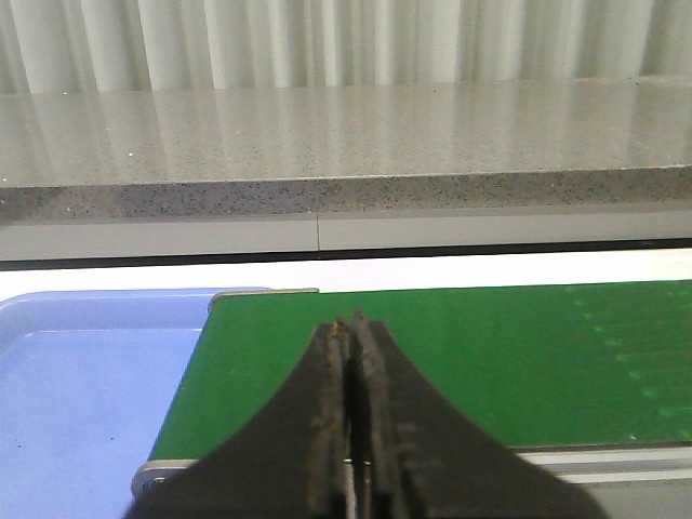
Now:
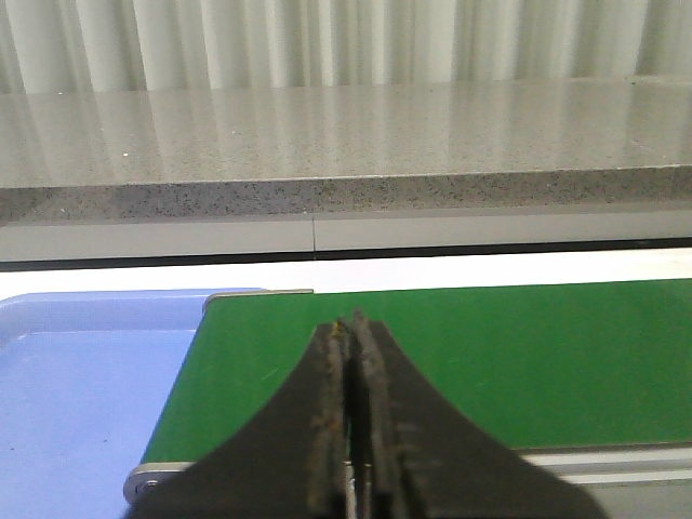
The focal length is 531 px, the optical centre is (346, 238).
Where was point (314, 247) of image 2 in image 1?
[317, 246]
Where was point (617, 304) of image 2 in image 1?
[622, 304]
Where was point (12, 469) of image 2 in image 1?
[19, 467]
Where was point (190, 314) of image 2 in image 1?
[196, 313]
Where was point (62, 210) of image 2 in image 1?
[68, 209]
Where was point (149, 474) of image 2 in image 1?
[157, 471]
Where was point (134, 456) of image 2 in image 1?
[141, 454]
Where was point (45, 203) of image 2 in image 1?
[51, 203]
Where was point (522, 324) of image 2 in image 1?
[527, 324]
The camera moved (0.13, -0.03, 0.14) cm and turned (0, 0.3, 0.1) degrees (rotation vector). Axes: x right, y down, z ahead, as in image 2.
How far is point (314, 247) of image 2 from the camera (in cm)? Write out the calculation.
Same point in image 1: (317, 246)
Lens distortion: small
Without the rotation = (317, 246) rotated by (0, -0.3, -0.1) degrees = (314, 246)
Parallax in y = 246 - 247 = -1 px, too small to triangulate
Depth ≈ 55.5 cm
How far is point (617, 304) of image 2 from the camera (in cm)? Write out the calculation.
Same point in image 1: (622, 304)
Lens distortion: small
Without the rotation = (622, 304) rotated by (0, -0.3, -0.1) degrees = (619, 303)
Parallax in x = 619 - 617 = 2 px, too small to triangulate
Depth ≈ 35.4 cm
